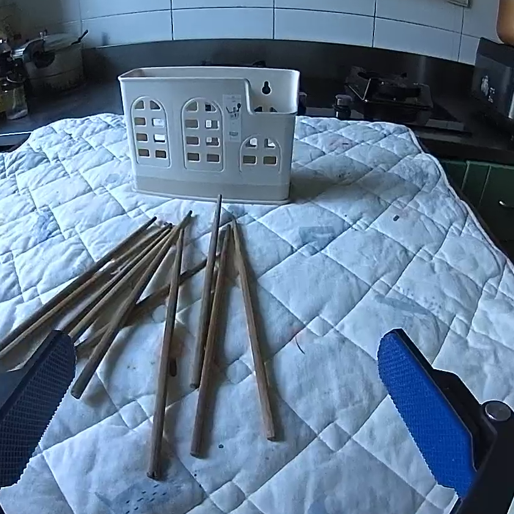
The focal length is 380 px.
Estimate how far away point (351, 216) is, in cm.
40.2
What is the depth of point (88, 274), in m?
0.32
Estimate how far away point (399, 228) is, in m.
0.38
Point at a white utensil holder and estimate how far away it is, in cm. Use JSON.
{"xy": [209, 131], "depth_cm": 39.0}
